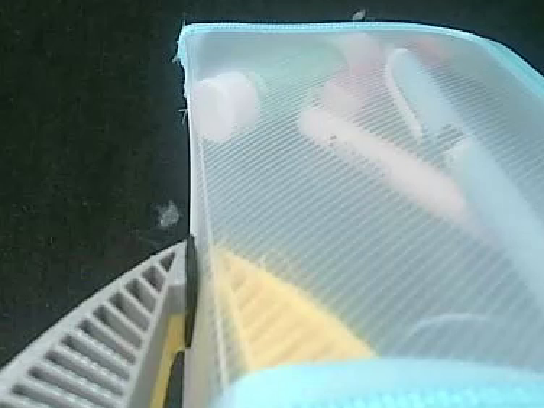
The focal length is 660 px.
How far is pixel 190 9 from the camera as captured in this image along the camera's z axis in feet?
0.815

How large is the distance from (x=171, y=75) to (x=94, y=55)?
3.0cm

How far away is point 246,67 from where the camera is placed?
0.240m

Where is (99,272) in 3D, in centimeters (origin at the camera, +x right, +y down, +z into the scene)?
(-6.5, 2.6, 24.8)

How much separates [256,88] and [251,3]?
0.040 m

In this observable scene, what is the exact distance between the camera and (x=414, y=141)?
0.714 feet

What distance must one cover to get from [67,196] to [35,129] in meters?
0.028

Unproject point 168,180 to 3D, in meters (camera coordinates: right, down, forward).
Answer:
(-0.039, -0.009, 0.248)

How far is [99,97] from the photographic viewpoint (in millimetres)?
247

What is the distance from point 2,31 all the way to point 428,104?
16.1 cm

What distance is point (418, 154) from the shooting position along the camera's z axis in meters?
0.215

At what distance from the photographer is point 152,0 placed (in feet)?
0.814

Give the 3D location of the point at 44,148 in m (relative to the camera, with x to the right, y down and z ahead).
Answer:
(-0.086, -0.021, 0.247)

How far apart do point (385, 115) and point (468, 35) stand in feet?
0.182

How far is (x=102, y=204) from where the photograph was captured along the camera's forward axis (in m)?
0.247

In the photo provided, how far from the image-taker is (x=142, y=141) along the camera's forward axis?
248 millimetres

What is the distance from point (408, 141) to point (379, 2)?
66 millimetres

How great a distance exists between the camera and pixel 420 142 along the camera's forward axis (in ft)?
0.712
